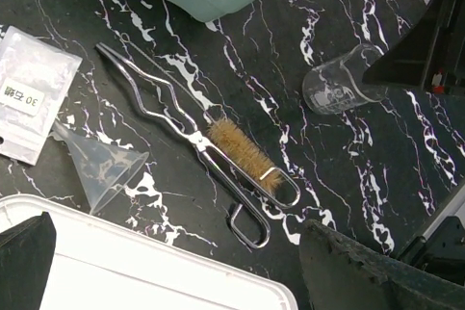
L/R offset from the jaws to the white packet - 0.12 meters left
tool tip to the funnel - 0.20 meters
forward gap from the gripper tips along the approach axis to the white packet - 0.15 meters
